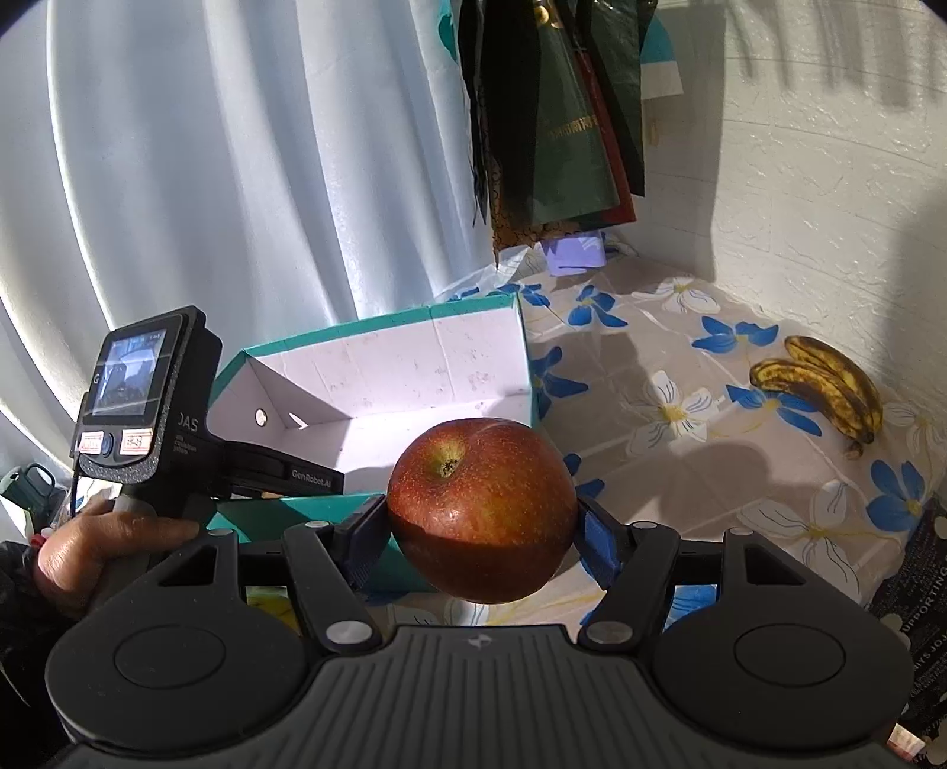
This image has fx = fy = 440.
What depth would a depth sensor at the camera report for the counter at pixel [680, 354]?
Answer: The depth is 16.8 inches.
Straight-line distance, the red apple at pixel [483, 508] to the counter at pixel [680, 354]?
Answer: Close to 15.4 inches.
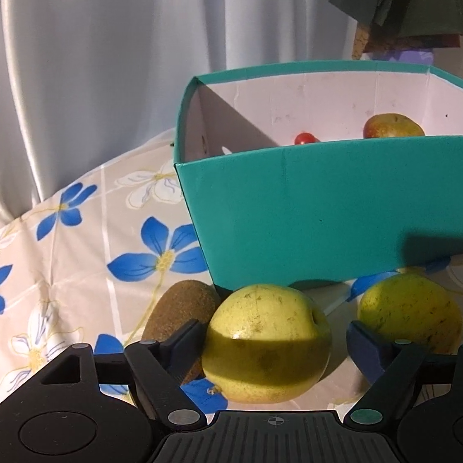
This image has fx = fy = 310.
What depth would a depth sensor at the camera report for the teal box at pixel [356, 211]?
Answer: The depth is 6.7 inches.
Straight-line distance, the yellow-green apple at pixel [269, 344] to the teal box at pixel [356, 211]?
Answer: Close to 3.5 inches.
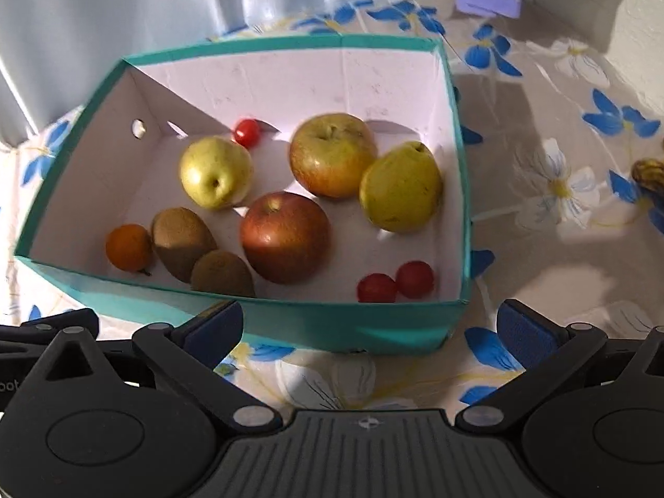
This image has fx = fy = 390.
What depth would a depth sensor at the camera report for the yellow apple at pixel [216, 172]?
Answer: The depth is 11.1 inches.
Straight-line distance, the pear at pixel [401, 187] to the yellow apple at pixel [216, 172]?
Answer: Close to 5.6 inches.
